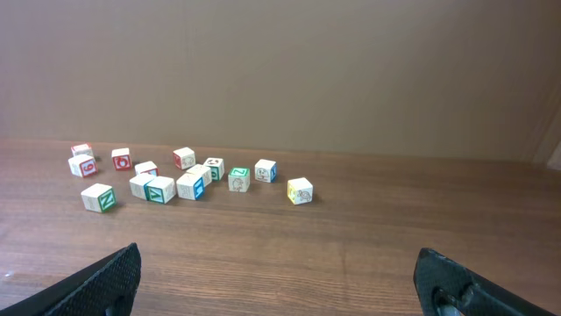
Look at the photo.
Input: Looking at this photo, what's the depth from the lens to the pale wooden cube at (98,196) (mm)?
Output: ~408 millimetres.
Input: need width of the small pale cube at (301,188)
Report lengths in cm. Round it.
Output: ~4 centimetres.
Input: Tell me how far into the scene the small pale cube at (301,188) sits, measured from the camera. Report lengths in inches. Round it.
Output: ~17 inches.
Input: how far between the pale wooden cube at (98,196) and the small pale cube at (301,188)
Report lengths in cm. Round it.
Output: ~30 centimetres.
